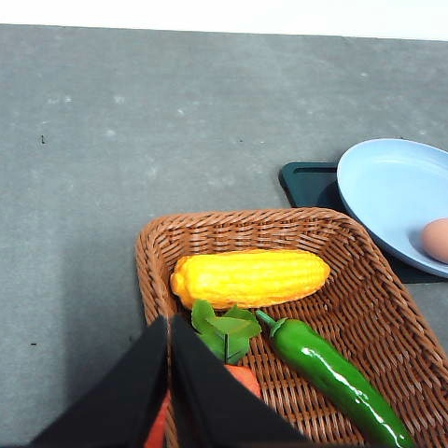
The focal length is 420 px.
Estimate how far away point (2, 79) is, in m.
0.56
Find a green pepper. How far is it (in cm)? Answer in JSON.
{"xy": [298, 344], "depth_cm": 30.5}
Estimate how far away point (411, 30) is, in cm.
79.1
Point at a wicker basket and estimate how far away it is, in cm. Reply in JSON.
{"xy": [364, 312], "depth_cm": 33.8}
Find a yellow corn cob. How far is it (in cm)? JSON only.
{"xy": [254, 277], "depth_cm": 32.1}
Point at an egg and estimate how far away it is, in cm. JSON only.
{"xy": [441, 235], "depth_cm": 42.2}
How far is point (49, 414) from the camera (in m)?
0.29
